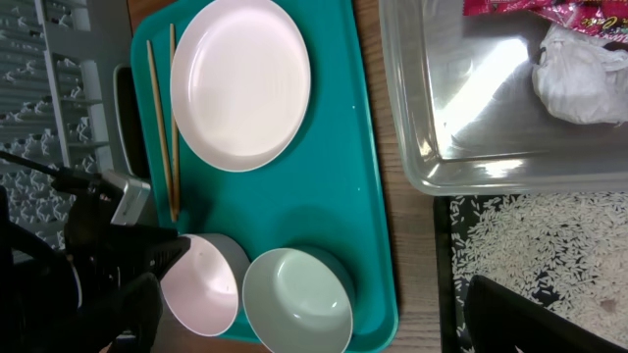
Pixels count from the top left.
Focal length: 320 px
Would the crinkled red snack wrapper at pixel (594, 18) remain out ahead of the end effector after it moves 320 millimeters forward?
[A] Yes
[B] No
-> B
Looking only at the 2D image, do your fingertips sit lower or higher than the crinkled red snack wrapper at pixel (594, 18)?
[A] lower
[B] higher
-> A
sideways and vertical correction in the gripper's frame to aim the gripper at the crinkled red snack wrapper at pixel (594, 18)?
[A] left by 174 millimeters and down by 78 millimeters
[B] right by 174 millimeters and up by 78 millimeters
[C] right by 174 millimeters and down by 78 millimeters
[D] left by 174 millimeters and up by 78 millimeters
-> B
